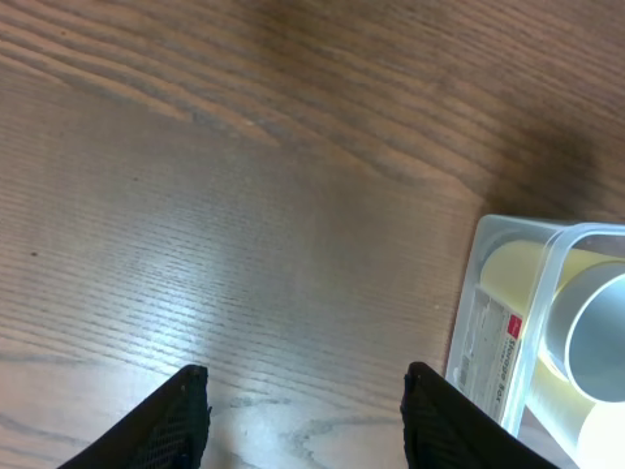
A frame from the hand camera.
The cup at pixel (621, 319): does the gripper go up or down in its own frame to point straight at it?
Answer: Down.
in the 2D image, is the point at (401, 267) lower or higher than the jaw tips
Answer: Higher.
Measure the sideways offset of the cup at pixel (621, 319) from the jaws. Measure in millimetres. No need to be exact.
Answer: Right: 188 mm.
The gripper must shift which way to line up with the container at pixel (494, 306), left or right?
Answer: Right.
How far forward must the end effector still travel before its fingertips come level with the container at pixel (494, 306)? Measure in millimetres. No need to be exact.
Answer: 152 mm.
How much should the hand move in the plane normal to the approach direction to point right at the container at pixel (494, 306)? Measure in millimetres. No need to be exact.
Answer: Right: 127 mm; down: 88 mm.
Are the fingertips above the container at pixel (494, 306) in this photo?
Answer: No.
